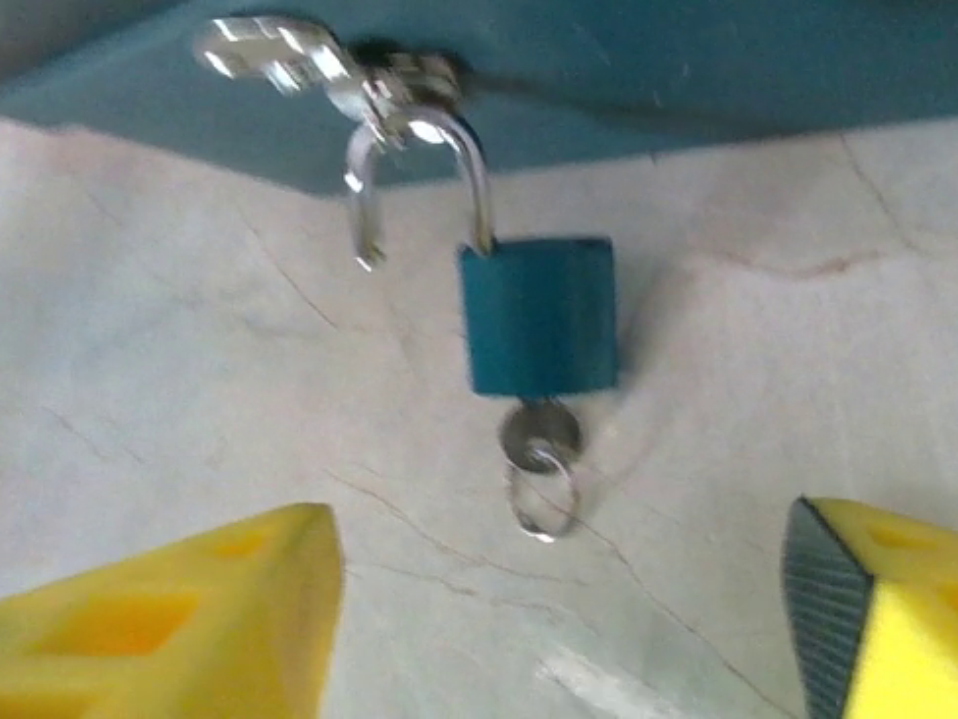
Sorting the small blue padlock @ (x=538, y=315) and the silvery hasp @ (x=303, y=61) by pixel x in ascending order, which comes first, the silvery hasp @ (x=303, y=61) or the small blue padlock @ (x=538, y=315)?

The silvery hasp.

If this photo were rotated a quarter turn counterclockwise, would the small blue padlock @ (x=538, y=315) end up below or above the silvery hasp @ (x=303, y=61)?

Above.

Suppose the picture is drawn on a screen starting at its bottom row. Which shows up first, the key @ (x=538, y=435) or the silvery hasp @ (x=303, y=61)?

The key.

